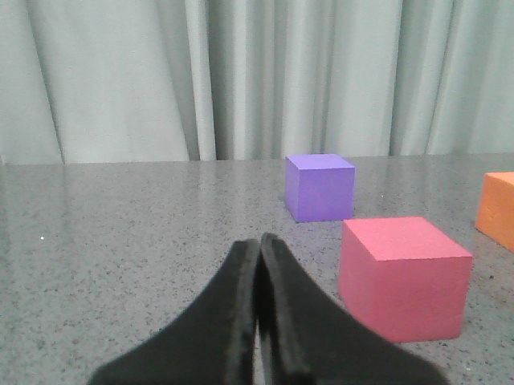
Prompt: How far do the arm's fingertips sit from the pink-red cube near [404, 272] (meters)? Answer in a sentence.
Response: The pink-red cube near [404, 272] lies roughly 0.149 meters from the fingertips.

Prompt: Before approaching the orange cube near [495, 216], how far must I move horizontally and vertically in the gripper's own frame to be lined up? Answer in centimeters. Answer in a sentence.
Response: To line the gripper up with the orange cube near [495, 216] in its own frame, it should move 23.3 centimeters right and 10.0 centimeters down.

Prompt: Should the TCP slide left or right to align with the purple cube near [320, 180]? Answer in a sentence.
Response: The purple cube near [320, 180] lies to the gripper's right.

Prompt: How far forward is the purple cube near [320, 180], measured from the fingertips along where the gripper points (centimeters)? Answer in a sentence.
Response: To be level with the purple cube near [320, 180], the gripper must still advance 28.6 centimeters.

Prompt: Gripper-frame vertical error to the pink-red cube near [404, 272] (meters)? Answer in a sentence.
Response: The up/down move of the end effector in its own frame that lines it up with the pink-red cube near [404, 272] is 0.064 meters down.

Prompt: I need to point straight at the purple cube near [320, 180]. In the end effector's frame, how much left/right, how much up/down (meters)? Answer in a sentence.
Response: To line the gripper up with the purple cube near [320, 180] in its own frame, it should move 0.069 meters right and 0.076 meters down.

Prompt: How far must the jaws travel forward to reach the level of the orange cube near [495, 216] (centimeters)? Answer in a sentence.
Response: The axial distance from the jaws to the orange cube near [495, 216] is 24.7 centimeters.

